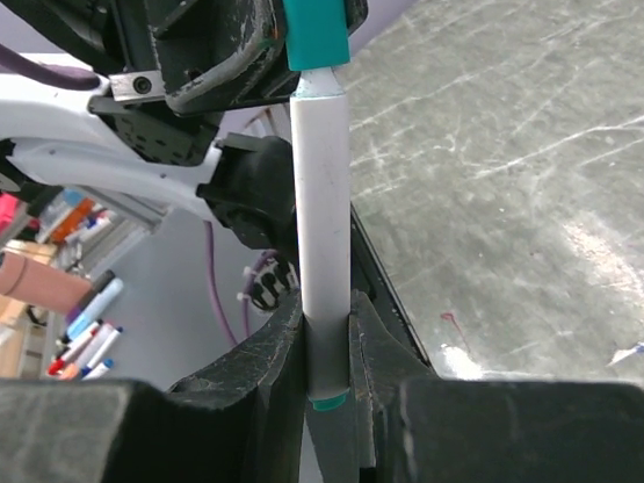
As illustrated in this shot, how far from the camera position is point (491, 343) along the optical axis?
339mm

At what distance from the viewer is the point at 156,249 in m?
0.709

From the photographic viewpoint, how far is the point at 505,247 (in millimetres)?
367

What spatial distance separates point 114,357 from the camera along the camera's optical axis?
0.638 meters

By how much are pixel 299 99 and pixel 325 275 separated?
0.042m

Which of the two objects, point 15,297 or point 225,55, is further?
point 15,297

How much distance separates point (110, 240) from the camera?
81.6 cm

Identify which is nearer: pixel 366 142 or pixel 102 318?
pixel 366 142

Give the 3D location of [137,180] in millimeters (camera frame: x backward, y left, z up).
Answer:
(-407, 161, 53)

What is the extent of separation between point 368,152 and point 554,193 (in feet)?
0.718

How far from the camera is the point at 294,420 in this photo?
99mm

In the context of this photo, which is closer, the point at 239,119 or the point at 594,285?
the point at 594,285

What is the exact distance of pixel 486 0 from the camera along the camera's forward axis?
0.518 metres

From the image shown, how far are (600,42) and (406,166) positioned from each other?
208mm

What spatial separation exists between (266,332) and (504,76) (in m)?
0.439

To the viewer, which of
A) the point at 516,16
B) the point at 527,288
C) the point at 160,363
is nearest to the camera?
the point at 527,288

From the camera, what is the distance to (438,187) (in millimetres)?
437

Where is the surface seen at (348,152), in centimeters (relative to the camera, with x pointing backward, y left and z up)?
(-10.0, -0.6, 1.9)

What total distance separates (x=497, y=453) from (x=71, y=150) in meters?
0.450

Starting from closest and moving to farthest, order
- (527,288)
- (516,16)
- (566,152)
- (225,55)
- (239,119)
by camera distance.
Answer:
(225,55), (527,288), (566,152), (516,16), (239,119)

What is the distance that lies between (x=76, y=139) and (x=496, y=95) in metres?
0.376

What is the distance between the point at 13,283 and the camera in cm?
68.7

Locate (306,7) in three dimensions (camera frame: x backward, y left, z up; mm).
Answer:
(-86, 3, 44)
